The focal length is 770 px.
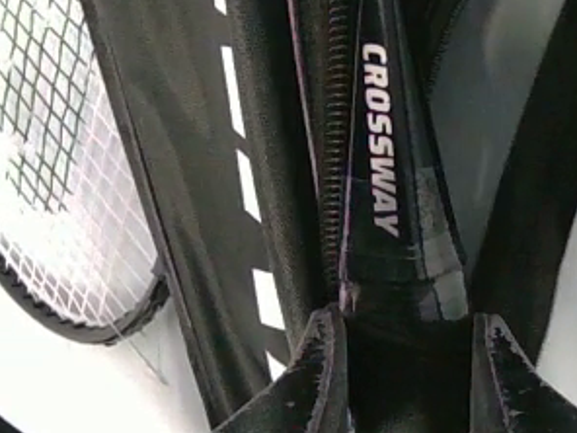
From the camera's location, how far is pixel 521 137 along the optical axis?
156 millimetres

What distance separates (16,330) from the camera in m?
0.374

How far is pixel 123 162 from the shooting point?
0.271 metres

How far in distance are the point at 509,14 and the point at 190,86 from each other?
0.103 meters

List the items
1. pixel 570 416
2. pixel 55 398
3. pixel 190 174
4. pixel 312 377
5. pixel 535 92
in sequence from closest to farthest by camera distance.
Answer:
pixel 570 416
pixel 312 377
pixel 535 92
pixel 190 174
pixel 55 398

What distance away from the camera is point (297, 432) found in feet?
0.290

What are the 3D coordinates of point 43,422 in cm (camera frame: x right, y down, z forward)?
(-11.3, 9.6, 37.6)

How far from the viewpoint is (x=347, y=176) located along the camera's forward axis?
0.129 metres

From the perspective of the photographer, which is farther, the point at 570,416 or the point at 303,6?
the point at 303,6

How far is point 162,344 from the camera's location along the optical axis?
28.2 centimetres

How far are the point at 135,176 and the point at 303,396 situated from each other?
0.162m

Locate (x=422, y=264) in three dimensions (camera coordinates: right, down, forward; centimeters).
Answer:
(2.2, 0.8, 12.5)

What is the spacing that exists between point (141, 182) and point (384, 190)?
5.48 inches

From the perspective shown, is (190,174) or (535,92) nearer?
(535,92)

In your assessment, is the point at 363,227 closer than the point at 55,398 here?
Yes

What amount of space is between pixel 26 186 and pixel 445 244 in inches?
9.45

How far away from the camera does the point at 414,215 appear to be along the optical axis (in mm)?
124

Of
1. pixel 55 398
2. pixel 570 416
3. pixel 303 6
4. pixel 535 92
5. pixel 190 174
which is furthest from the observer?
pixel 55 398

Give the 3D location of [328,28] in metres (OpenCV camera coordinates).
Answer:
(0.007, -0.031, 0.127)

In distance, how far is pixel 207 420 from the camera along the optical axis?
0.896 feet

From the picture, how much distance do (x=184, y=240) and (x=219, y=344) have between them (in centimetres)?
3.4

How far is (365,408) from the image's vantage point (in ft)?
0.312
